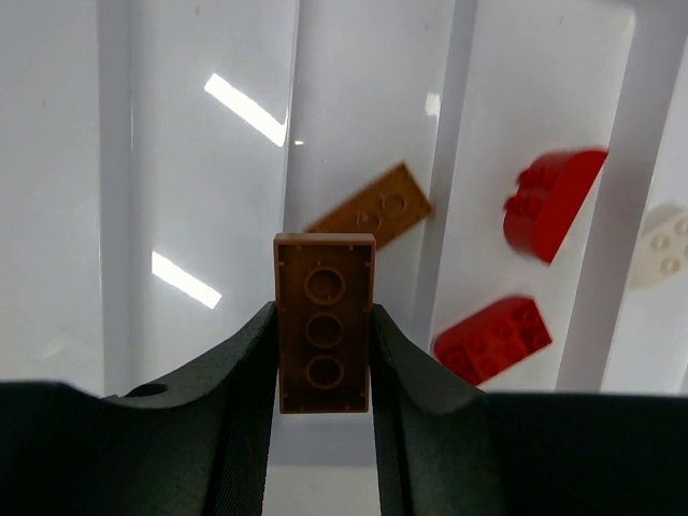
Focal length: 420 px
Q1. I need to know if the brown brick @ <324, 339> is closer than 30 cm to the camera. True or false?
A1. True

